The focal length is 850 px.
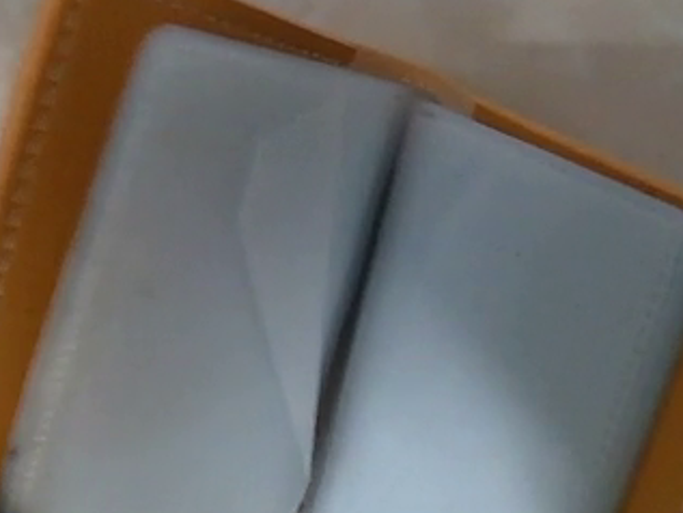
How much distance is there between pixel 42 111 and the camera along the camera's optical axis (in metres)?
0.091

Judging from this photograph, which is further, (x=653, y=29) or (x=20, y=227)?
(x=653, y=29)

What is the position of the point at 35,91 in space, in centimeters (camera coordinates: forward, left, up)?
(9.0, 3.3, 1.8)

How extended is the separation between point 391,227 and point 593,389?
0.037 m

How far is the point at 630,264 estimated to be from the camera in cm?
9.3

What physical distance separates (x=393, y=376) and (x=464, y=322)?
1.6 centimetres

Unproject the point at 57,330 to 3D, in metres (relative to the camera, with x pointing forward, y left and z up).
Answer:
(0.101, 0.035, -0.009)

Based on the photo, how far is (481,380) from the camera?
4.30 inches

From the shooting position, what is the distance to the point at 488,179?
107 millimetres

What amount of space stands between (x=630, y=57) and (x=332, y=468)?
75 mm

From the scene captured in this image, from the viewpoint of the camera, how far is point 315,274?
0.385 ft

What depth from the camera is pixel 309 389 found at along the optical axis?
0.413 feet

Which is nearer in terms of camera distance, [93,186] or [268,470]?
[93,186]

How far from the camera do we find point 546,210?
0.101 metres

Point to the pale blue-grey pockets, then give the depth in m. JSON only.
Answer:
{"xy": [520, 356], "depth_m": 0.104}

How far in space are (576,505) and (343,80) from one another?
0.058 m

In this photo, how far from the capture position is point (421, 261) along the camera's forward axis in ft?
0.381

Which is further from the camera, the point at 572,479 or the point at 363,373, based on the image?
the point at 363,373
